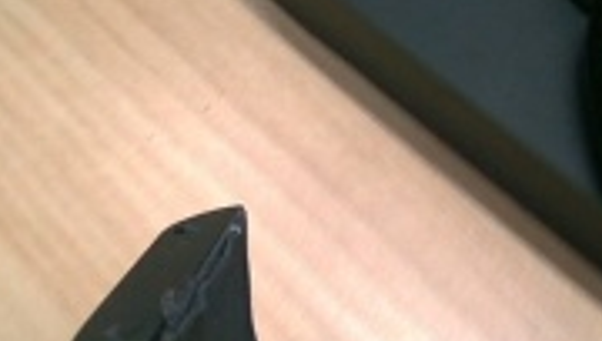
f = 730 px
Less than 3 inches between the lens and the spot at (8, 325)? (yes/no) no
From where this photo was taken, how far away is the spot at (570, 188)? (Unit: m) Looks like 0.178 meters.
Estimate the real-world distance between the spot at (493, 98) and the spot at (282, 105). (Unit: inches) 2.6 inches or so.
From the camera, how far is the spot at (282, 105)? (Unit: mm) 228 millimeters from the camera.
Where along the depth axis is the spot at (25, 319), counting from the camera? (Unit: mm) 201 millimeters or so.
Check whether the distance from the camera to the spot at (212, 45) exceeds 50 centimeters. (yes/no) no
